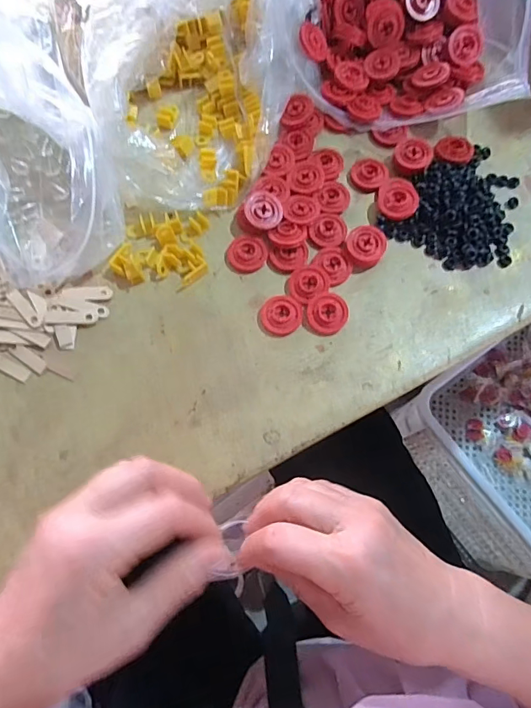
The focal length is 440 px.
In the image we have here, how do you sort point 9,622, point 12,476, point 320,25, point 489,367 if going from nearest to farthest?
point 9,622 < point 12,476 < point 320,25 < point 489,367

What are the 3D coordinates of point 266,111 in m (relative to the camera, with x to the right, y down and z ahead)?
(0.000, -0.201, 0.377)

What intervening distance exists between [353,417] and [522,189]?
10.19 inches

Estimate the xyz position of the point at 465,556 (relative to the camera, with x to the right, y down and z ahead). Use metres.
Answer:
(0.456, 0.465, 0.988)

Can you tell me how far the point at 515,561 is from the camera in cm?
79.8

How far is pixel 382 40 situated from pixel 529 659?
490mm

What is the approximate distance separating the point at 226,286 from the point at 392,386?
0.15m

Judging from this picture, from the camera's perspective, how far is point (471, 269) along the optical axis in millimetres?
374

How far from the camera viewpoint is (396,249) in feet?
1.24

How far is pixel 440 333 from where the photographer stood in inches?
13.93

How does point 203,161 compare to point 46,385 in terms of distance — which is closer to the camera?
point 46,385

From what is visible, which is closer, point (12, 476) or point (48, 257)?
point (12, 476)

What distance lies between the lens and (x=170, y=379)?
33.8 centimetres

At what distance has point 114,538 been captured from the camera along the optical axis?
202mm

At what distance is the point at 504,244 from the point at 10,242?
408 mm

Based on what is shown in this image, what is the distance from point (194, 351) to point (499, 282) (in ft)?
0.85

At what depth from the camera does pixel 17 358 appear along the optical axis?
34.2 cm

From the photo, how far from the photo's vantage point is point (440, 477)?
871 millimetres

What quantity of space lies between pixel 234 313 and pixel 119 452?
139 millimetres

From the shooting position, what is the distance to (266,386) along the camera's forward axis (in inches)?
13.29

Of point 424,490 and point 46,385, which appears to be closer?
point 46,385

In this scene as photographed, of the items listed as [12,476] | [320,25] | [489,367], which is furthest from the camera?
[489,367]

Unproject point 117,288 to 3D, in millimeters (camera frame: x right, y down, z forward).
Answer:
(-121, -52, 364)
